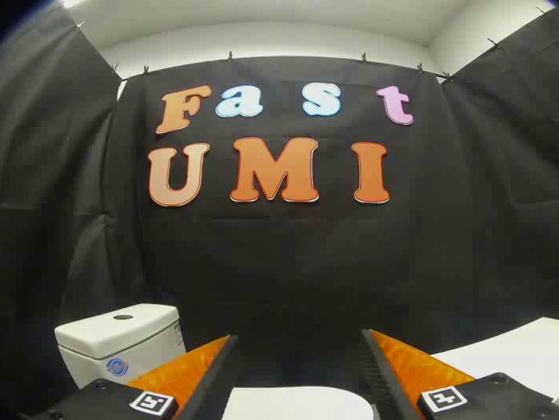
In the depth comparison of the white cistern @ <119, 337> and point <326, 122>, the closer one is the white cistern @ <119, 337>.
In camera coordinates, point <262, 229> has a depth of 106.3 cm.
Judging by eye, point <254, 156> is 112.9 cm from the camera.
The distance from the camera to point <216, 294> comes out to 102.6 cm.
The 3D distance between point <390, 192> and point <201, 243> comes to 86.4 cm.
Along the camera's viewing axis, point <241, 276> is 103.1 cm out.
From where the picture was taken, point <201, 243> is about 107.0 cm away.
